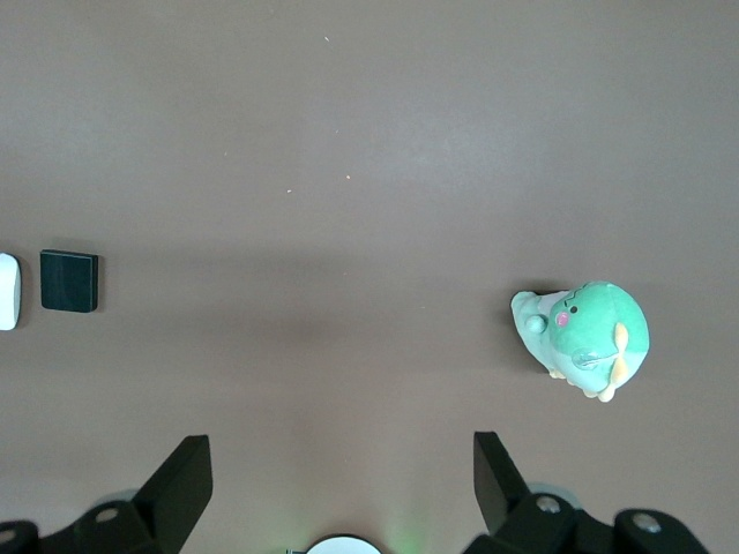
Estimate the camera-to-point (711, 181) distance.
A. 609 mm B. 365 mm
A
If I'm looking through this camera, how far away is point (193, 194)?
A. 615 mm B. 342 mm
A
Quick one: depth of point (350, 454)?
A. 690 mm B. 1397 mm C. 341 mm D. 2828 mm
A
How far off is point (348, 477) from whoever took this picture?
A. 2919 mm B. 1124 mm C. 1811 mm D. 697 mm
D
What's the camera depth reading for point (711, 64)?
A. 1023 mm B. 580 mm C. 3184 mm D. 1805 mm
B
